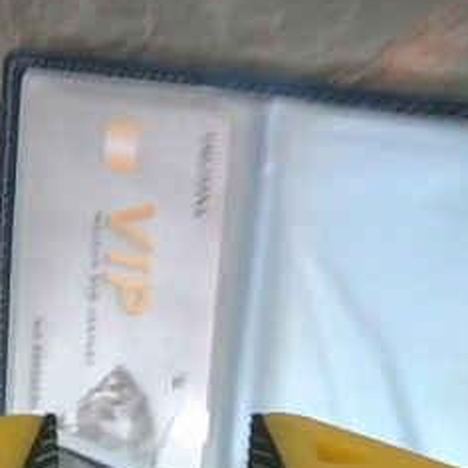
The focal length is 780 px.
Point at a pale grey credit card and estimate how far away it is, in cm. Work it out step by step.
Pixel: (117, 231)
Endpoints: (99, 458), (129, 84)
Apparent size = √((129 - 99)² + (458 - 84)²) = 375 px
Real size ≈ 9.2 cm
Depth = focal length × real size / apparent size = 780 × 9.2 / 375 = 19.1 cm
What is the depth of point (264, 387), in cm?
16.4
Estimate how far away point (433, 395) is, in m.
0.14
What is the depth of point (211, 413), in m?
0.17
